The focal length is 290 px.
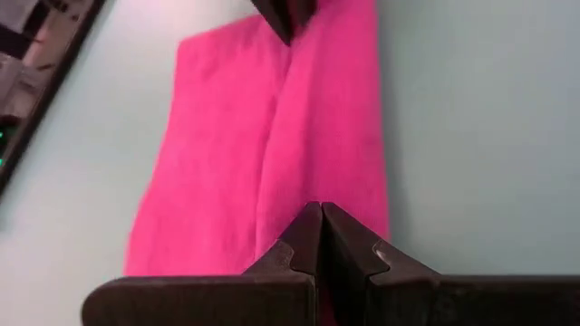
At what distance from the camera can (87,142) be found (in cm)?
28.7

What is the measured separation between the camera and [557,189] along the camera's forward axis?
0.107 metres

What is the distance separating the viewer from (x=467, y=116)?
0.427ft

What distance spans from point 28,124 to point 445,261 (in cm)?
47.2

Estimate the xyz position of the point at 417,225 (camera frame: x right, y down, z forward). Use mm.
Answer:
(54, 26, 126)

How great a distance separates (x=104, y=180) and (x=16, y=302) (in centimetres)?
13.4

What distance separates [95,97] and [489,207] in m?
0.358

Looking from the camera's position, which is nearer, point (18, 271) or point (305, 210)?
point (305, 210)

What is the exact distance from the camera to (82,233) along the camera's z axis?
0.801ft

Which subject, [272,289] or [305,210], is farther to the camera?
[305,210]

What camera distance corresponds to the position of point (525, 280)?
3.5 cm

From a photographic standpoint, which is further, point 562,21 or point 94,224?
point 94,224

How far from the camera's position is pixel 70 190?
0.274m

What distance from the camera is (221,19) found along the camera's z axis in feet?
0.823

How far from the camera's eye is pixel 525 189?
11.2 cm

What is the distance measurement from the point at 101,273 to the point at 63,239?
0.071 meters

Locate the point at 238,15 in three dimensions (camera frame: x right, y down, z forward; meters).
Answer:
(-0.045, -0.125, 0.244)
